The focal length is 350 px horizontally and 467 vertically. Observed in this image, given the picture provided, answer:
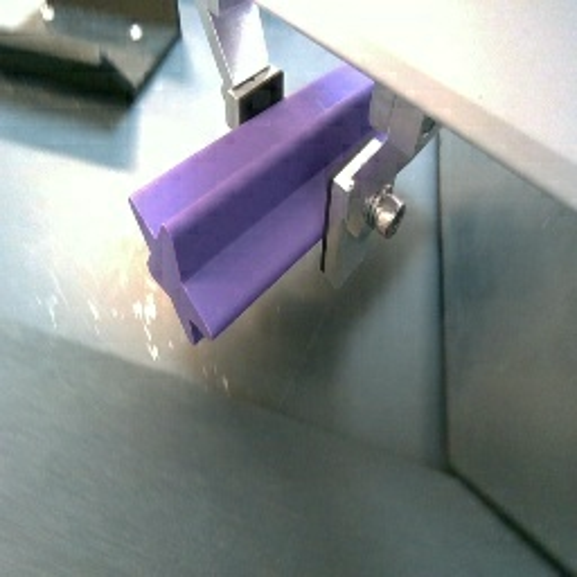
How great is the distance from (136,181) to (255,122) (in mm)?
110

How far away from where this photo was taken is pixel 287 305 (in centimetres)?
16.9

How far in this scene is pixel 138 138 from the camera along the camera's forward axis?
0.224m

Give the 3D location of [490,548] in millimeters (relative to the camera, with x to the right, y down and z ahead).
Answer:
(57, 54, 96)

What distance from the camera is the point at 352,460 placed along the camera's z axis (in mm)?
117

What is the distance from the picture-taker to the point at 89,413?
10.3 cm

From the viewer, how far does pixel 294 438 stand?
0.394ft

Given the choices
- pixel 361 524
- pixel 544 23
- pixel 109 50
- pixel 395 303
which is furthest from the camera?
pixel 109 50

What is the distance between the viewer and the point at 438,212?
20.2 cm

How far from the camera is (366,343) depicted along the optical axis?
0.527 feet

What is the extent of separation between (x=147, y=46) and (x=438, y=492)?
28.7 centimetres

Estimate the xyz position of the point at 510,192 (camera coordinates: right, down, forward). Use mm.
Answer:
(106, -33, 162)

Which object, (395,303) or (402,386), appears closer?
(402,386)

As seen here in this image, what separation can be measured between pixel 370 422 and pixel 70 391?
4.31 inches

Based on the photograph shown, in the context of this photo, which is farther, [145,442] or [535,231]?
[535,231]

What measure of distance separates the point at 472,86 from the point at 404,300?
0.120m

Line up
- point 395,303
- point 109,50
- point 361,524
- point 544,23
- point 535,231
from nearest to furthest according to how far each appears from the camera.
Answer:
point 544,23, point 361,524, point 535,231, point 395,303, point 109,50

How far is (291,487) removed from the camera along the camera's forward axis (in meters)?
0.098

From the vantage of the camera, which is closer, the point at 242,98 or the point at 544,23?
the point at 544,23

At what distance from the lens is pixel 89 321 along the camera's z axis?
160 millimetres

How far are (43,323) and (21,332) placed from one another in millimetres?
22

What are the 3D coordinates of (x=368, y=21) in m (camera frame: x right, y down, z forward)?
(0.017, -0.040, 0.070)

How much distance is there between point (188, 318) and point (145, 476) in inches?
1.49
